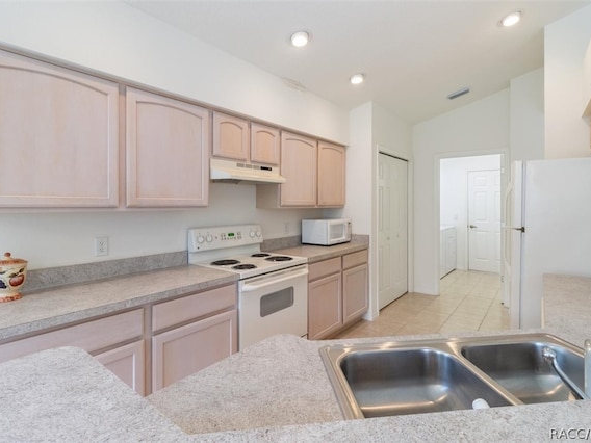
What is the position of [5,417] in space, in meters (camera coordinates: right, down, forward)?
(-0.47, 0.32, 0.51)

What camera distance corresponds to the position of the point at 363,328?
3.41 metres

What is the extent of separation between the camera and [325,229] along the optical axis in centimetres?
325

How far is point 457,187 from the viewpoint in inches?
248

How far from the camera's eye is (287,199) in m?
2.87

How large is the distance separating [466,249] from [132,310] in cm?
631

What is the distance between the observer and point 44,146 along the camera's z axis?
149cm

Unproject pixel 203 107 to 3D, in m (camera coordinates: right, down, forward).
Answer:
(-0.64, -0.79, 2.17)

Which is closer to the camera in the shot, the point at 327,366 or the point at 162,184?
the point at 327,366

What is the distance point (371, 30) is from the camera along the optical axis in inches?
91.4

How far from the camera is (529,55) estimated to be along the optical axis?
305 centimetres

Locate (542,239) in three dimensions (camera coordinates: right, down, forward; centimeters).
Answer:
(164, 12, 206)

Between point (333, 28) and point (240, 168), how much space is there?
47.5 inches

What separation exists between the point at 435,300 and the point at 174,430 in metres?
4.43

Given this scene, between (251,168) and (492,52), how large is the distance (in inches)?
99.5

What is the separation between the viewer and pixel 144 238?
2147 mm

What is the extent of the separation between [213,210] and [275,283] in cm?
84

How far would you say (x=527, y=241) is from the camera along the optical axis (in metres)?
2.10

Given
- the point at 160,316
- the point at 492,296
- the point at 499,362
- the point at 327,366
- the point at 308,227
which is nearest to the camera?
the point at 327,366

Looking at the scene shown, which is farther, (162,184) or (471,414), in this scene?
(162,184)

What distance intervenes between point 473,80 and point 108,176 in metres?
3.70

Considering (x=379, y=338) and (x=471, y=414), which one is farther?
(x=379, y=338)

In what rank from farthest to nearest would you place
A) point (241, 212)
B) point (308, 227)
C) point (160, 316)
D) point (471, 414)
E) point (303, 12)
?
point (308, 227) > point (241, 212) > point (303, 12) > point (160, 316) > point (471, 414)
